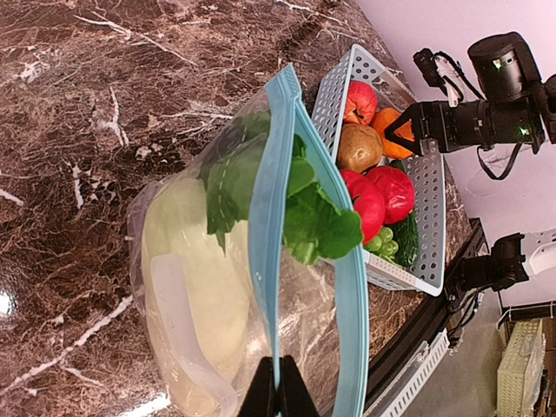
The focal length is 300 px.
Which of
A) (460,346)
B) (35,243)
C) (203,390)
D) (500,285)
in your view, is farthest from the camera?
(460,346)

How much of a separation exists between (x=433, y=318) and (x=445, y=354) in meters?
0.09

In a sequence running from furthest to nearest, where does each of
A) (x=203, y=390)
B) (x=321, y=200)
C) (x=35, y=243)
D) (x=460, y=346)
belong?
(x=460, y=346) → (x=203, y=390) → (x=35, y=243) → (x=321, y=200)

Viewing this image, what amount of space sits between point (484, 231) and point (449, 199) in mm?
224

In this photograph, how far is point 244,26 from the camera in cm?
37.5

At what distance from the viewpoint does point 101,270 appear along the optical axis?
217 millimetres

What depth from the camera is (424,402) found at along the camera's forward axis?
374 millimetres

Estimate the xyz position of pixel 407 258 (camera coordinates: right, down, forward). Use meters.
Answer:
(0.175, 0.062, 0.349)

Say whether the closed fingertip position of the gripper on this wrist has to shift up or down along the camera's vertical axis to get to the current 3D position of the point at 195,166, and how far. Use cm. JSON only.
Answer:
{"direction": "up", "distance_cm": 9.4}

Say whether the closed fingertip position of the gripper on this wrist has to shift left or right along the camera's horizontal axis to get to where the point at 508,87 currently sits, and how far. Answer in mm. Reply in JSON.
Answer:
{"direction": "right", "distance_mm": 241}

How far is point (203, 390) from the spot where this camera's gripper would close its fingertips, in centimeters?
17.5

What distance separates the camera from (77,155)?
0.23 meters

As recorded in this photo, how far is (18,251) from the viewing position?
18.2cm

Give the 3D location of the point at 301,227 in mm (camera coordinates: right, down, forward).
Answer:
(11, 6, 107)

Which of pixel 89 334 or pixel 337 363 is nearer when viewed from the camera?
pixel 89 334

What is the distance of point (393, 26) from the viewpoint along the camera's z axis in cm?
62.9

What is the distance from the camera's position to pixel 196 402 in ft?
0.72

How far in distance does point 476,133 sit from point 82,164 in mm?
424

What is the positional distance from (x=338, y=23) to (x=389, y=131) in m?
0.30

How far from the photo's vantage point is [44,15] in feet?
0.74

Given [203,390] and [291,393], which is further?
[203,390]

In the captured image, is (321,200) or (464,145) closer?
(321,200)

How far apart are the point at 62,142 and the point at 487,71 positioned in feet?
1.37

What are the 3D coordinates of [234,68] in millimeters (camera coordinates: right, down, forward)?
(-45, -177, 344)

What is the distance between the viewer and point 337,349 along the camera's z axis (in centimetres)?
31.5

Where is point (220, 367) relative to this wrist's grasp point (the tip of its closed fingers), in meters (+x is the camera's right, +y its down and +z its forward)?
(-0.044, 0.075, 0.127)
